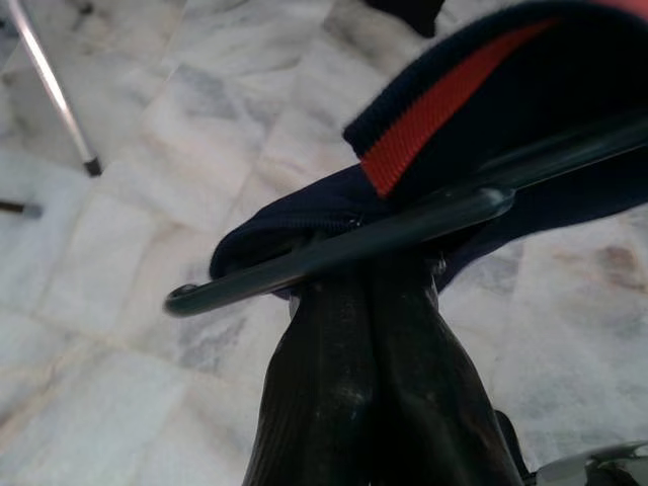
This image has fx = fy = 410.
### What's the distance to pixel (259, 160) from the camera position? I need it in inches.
32.7 inches

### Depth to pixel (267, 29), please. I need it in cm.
93.1 centimetres

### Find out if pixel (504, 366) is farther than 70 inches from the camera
No

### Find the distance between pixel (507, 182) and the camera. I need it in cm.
7.0 centimetres

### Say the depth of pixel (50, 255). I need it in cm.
73.0 centimetres

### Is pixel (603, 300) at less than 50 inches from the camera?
Yes

